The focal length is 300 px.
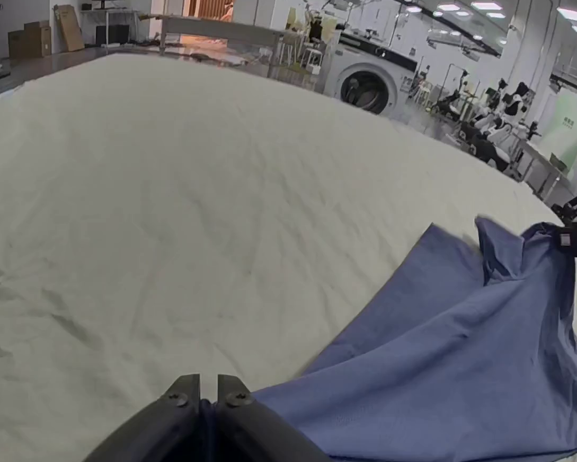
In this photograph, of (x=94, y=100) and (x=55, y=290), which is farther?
(x=94, y=100)

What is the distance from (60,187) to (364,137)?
617 mm

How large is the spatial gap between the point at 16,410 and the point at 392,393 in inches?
8.60

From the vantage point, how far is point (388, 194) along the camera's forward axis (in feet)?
1.52

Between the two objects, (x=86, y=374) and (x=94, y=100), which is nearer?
(x=86, y=374)

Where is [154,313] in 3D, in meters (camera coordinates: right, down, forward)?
(-0.090, 0.057, 0.187)

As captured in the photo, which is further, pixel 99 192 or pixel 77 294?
pixel 99 192

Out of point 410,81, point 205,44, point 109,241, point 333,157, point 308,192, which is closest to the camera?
point 109,241

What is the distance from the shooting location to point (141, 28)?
4.77 m

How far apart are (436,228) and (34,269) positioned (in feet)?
1.54

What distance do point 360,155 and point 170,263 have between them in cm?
44.0

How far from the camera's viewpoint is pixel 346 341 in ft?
0.74

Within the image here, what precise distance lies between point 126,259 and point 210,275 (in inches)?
2.72

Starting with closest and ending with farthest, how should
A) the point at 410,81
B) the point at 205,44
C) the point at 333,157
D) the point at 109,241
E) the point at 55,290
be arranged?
1. the point at 55,290
2. the point at 109,241
3. the point at 333,157
4. the point at 410,81
5. the point at 205,44

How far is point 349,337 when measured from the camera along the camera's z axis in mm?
229

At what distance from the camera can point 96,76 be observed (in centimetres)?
56.7

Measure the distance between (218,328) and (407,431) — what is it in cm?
14.1

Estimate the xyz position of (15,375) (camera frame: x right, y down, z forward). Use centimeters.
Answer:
(-15.6, 8.7, 11.0)

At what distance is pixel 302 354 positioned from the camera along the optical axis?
208 mm

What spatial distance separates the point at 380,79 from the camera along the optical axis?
1.95 metres

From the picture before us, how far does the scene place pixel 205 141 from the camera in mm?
410

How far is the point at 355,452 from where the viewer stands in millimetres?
123

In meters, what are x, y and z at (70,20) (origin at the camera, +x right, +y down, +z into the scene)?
(-3.307, -3.688, 3.286)
